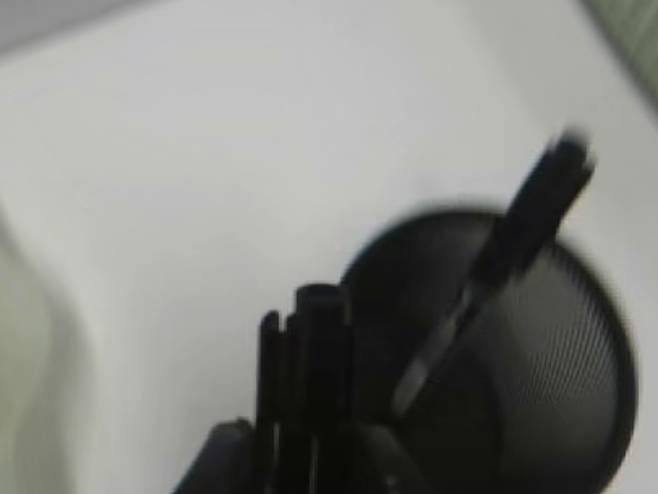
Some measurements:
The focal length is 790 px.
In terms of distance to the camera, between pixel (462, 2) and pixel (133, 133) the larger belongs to pixel (462, 2).
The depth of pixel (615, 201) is 0.37 meters.
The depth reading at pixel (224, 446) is 0.11 meters.
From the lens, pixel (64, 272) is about 0.31 meters away.
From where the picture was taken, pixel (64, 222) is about 0.32 meters away.
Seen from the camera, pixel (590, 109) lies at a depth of 0.38 meters.
